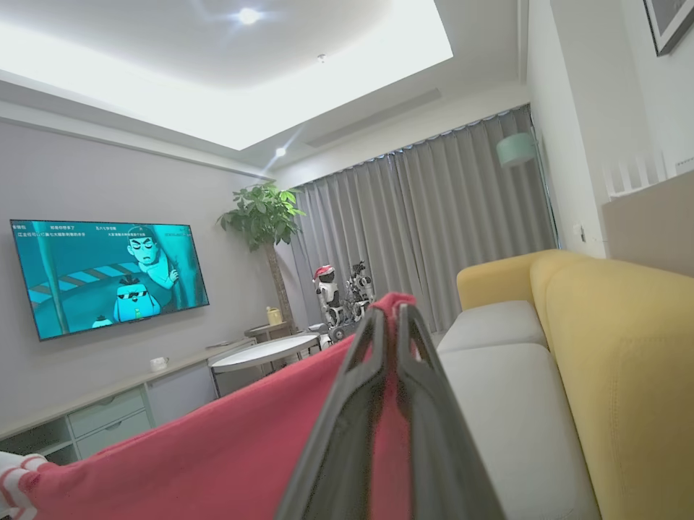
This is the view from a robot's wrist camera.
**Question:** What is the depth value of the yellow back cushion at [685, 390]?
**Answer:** Approximately 0.407m.

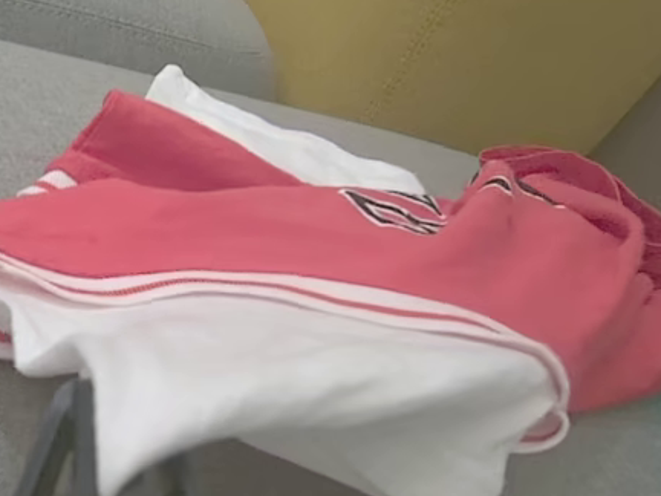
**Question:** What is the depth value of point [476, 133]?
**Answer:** Approximately 0.724m.

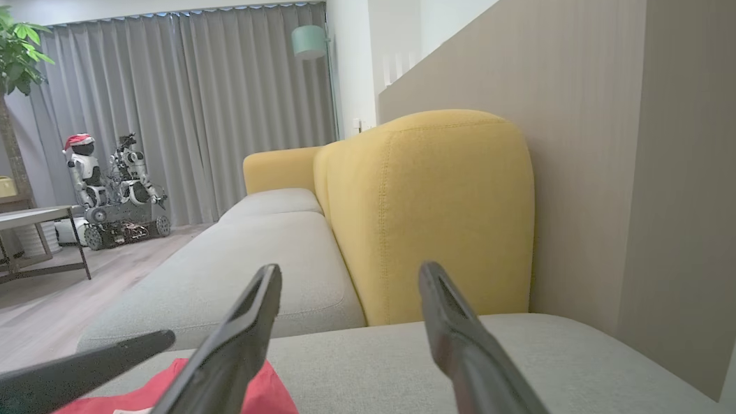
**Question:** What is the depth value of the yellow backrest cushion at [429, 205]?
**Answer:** Approximately 0.588m.

